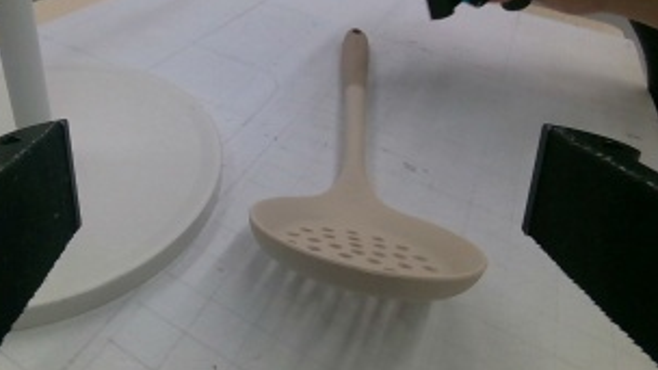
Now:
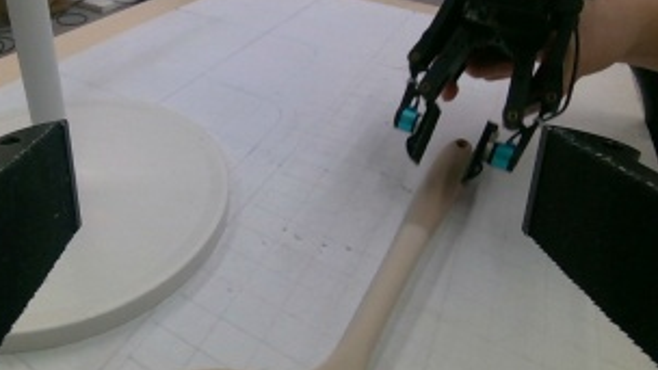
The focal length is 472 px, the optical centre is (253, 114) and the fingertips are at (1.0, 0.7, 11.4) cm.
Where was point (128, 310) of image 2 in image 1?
[109, 290]
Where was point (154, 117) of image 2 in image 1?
[142, 85]
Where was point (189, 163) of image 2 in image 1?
[179, 133]
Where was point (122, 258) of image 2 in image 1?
[104, 233]
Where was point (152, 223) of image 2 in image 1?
[138, 197]
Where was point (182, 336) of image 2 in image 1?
[168, 318]
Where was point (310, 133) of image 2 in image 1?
[308, 105]
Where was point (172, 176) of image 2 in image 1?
[160, 147]
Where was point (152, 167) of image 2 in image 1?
[139, 137]
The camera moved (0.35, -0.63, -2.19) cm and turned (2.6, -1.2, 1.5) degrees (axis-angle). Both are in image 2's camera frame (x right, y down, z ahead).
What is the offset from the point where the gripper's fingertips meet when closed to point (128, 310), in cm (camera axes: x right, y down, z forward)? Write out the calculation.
Match in image 1: (109, 290)
Lens distortion: small
Corrected for the turn = (109, 290) rotated by (-2.6, 1.2, -1.5) degrees = (122, 317)
Parallax in y = 317 - 310 = 7 px, too small to triangulate
Estimated depth: about 22.5 cm
Right of the camera = (x - centre x) * depth / focal length = (128 - 253) * 22.5 / 472 = -6.0 cm
Down from the camera = (y - centre y) * depth / focal length = (310 - 114) * 22.5 / 472 = 9.3 cm
From the fingertips = (right, down, depth) - fingertips = (-6.0, 9.3, 22.5) - (1.0, 0.7, 11.4) = (-7.0, 8.6, 11.1) cm
Is that point where the fingertips would close? no
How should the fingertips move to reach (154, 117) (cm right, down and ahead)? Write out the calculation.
Match in image 1: (142, 85)
Lens distortion: small
Corrected for the turn = (142, 85) rotated by (-2.6, 1.2, -1.5) degrees = (152, 109)
Parallax in y = 109 - 117 = -8 px, too small to triangulate
Estimated depth: about 36.3 cm
Right of the camera = (x - centre x) * depth / focal length = (154 - 253) * 36.3 / 472 = -7.6 cm
Down from the camera = (y - centre y) * depth / focal length = (117 - 114) * 36.3 / 472 = 0.2 cm
From the fingertips = (right, down, depth) - fingertips = (-7.6, 0.2, 36.3) - (1.0, 0.7, 11.4) = (-8.6, -0.5, 24.9) cm
Is that point where the fingertips would close? no
